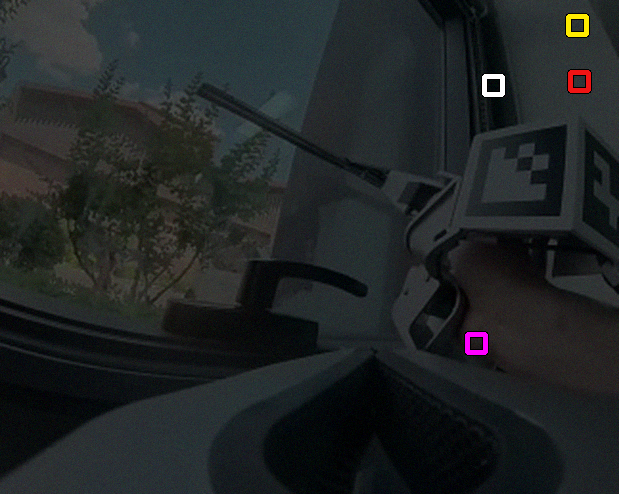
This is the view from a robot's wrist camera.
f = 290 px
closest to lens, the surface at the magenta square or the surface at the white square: The surface at the magenta square
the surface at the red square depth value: 33 centimeters
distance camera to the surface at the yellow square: 33 centimeters
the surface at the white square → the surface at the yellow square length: 25 centimeters
